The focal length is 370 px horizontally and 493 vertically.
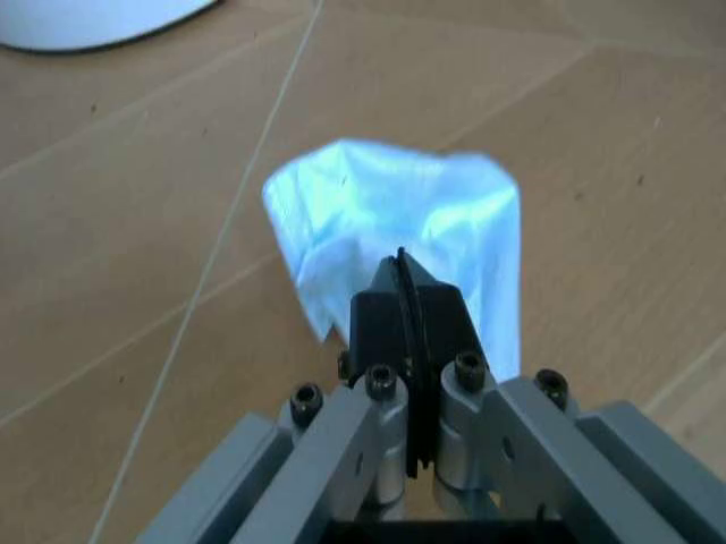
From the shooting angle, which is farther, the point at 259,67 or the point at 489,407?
the point at 259,67

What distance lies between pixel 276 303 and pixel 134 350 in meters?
0.072

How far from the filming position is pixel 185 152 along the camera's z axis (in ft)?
0.748

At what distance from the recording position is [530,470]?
0.072m

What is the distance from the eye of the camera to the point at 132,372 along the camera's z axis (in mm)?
175

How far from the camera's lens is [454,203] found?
0.152m

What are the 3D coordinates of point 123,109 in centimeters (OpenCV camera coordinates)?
(-16.2, -8.5, 24.8)

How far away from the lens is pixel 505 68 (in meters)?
0.235

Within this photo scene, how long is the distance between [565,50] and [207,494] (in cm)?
27.6

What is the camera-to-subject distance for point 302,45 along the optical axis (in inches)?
10.20

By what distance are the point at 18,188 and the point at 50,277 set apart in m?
0.065

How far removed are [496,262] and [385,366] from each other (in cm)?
9.2

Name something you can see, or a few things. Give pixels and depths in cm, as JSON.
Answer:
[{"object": "pale blue-white packet", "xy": [393, 221], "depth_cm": 14.6}]

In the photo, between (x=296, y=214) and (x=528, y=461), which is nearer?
(x=528, y=461)

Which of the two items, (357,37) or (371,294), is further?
(357,37)

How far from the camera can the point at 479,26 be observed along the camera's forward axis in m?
0.253

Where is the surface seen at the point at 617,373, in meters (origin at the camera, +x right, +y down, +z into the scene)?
(0.113, 0.032, 0.158)

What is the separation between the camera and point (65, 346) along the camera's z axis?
0.183m
